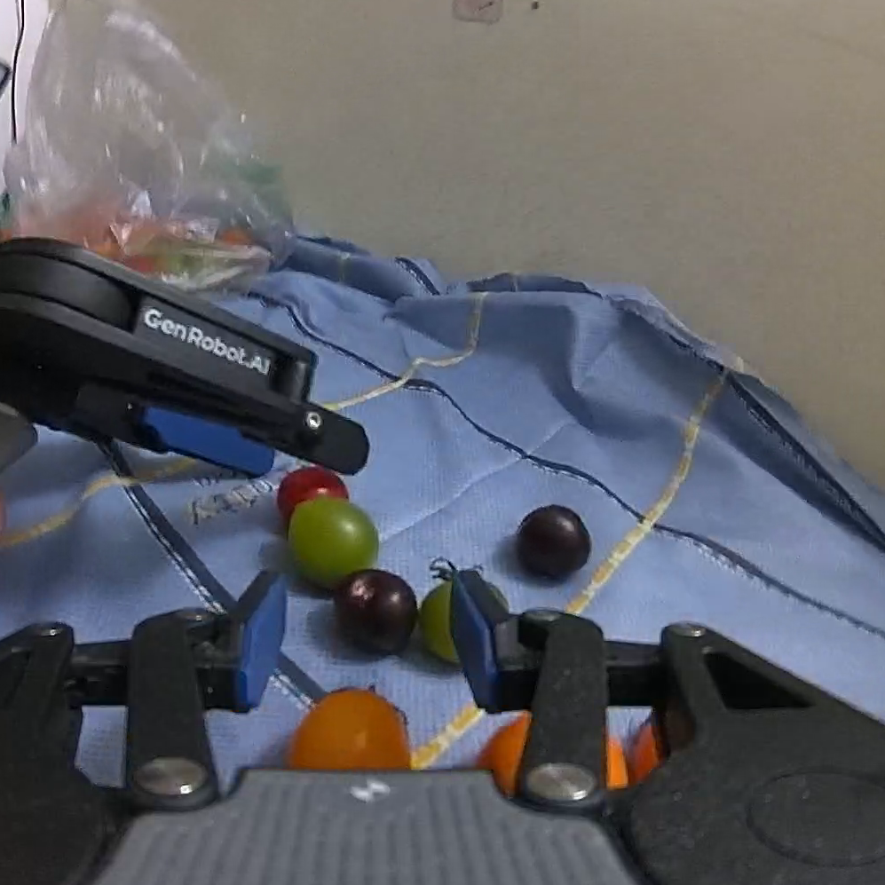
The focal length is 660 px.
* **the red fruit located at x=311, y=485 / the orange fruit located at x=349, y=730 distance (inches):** 4.2
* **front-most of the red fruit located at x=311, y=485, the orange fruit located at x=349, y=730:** orange fruit
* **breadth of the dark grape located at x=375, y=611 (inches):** 1.0
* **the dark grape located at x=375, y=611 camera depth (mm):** 191
